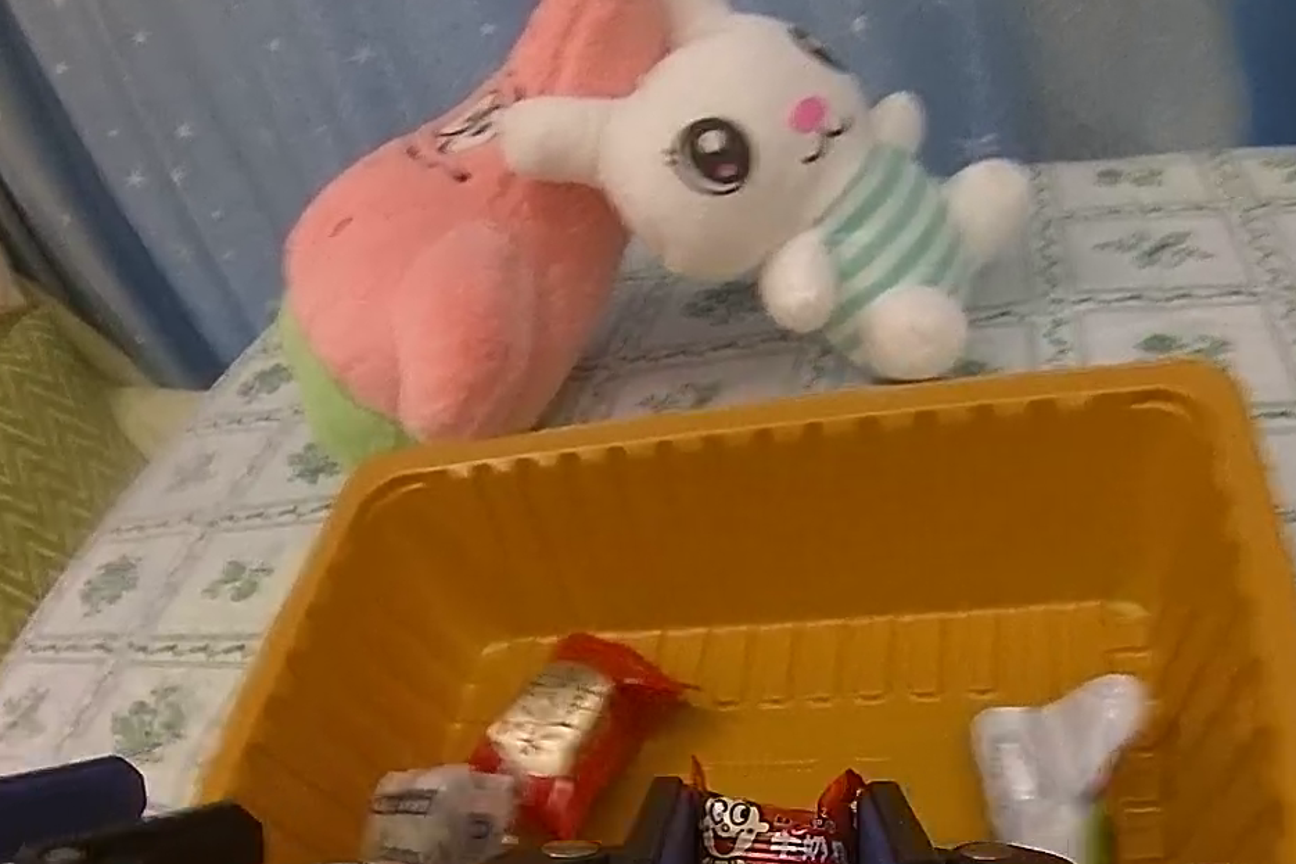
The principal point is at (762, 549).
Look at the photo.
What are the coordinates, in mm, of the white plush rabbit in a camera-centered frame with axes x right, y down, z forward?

(-12, -143, 352)

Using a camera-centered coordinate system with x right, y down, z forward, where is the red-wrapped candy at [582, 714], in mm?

(-53, 43, 277)

